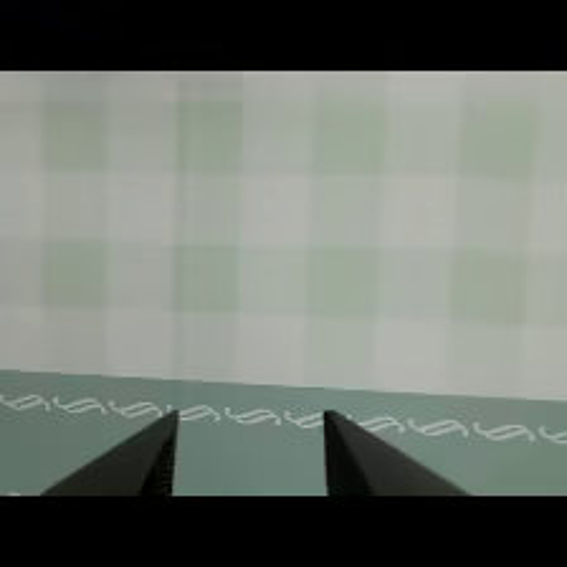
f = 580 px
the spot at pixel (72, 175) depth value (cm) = 34.7
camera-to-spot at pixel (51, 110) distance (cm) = 34.4
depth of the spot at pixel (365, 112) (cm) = 32.4
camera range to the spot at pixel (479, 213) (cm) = 31.9
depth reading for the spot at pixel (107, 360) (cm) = 35.1
